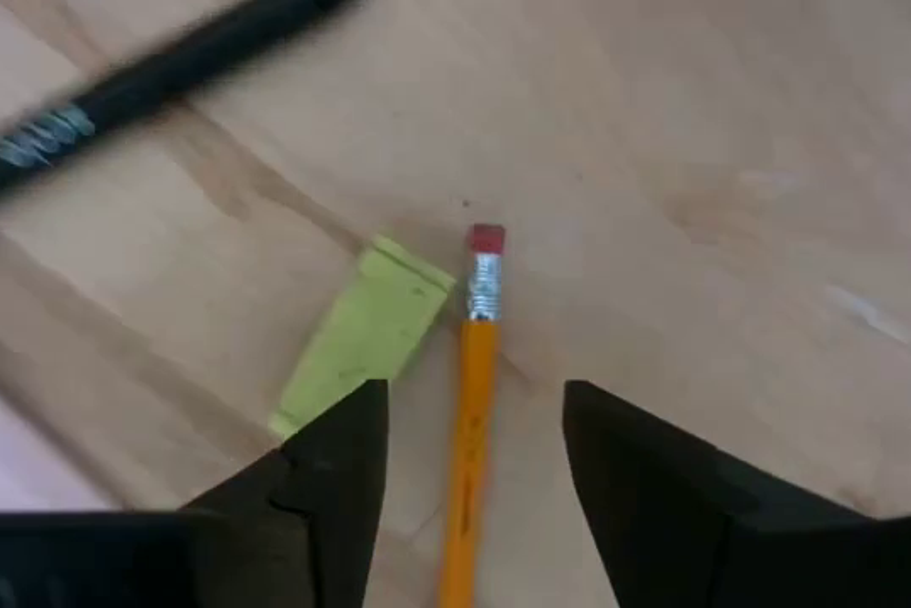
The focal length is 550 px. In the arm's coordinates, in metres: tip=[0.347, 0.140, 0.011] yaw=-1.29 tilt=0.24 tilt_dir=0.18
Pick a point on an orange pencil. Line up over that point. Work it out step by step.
Orange pencil: at (469, 415)
Going straight down, the gripper lands at: (469, 384)
Offset right in the picture ≈ 0.000 m
Offset up in the picture ≈ -0.007 m
Picture right, in the arm's axes = (cos(yaw), sin(yaw)) = (cos(-1.29), sin(-1.29)) = (0.277, -0.961)
Picture up, in the arm's axes = (-sin(yaw), cos(yaw)) = (0.961, 0.277)
Move = offset right × picture right + offset up × picture up = 0.000 × (0.277, -0.961) + (-0.007) × (0.961, 0.277) = (-0.007, -0.002) m
New position = tip + move = (0.347, 0.140) + (-0.007, -0.002) = (0.340, 0.138) m
Length of the move = √((-0.007)² + (-0.002)²) = 0.007 m
Lined up before moving (within 0.02 m)? 0.007 < 0.02, so yes
